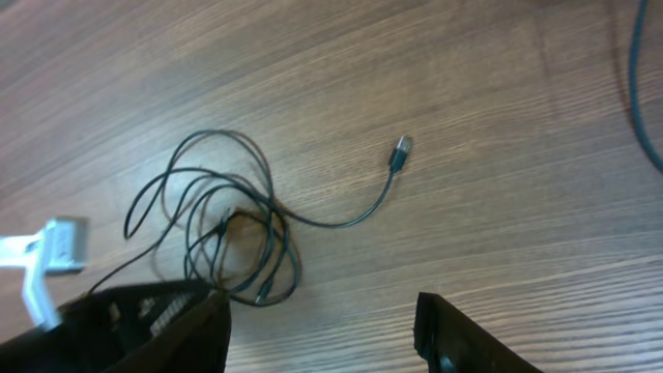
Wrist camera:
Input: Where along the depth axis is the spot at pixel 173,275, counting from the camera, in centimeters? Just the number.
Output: 38.8
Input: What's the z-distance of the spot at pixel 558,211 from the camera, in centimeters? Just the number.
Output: 28.6
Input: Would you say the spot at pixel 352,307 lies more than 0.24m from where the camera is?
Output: Yes.
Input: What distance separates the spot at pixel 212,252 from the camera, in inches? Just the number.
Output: 14.7
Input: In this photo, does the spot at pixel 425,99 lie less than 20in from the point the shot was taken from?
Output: Yes.
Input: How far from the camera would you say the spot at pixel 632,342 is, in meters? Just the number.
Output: 0.272
